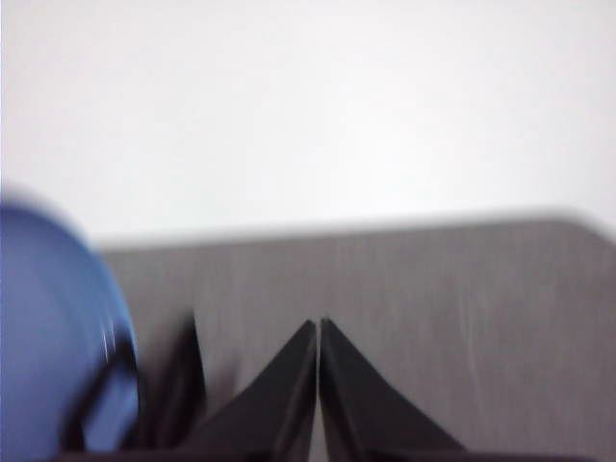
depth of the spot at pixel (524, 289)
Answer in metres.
about 0.523 metres
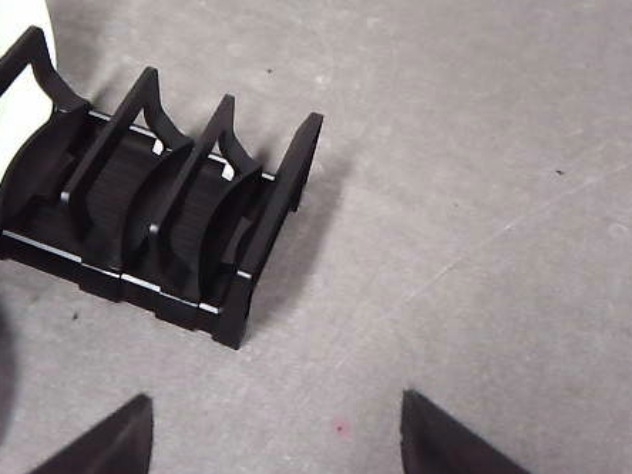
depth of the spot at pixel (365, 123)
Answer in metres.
about 0.478 metres
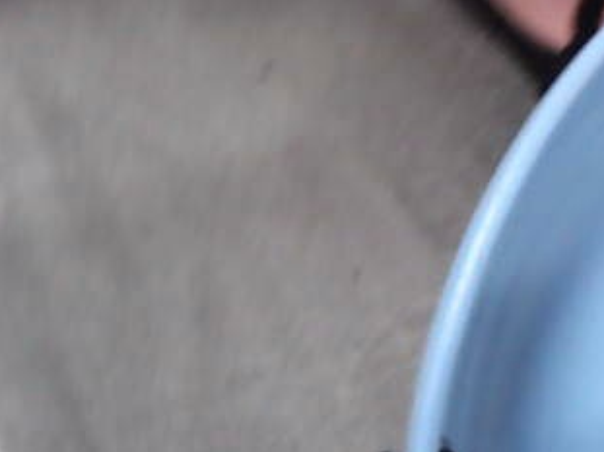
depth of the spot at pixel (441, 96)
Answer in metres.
about 0.406 metres
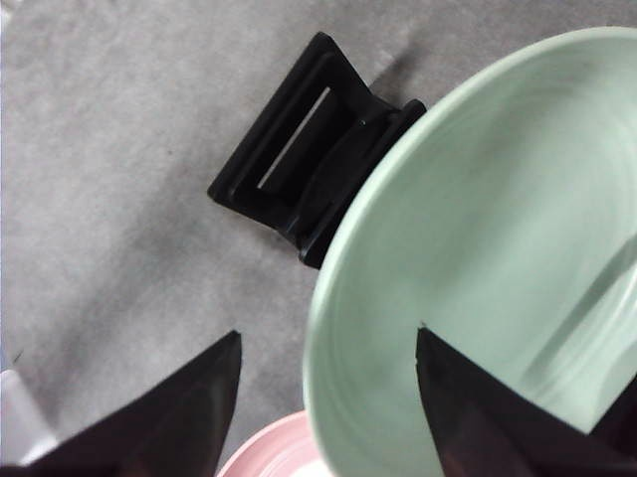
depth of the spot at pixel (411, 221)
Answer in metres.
about 0.157 metres
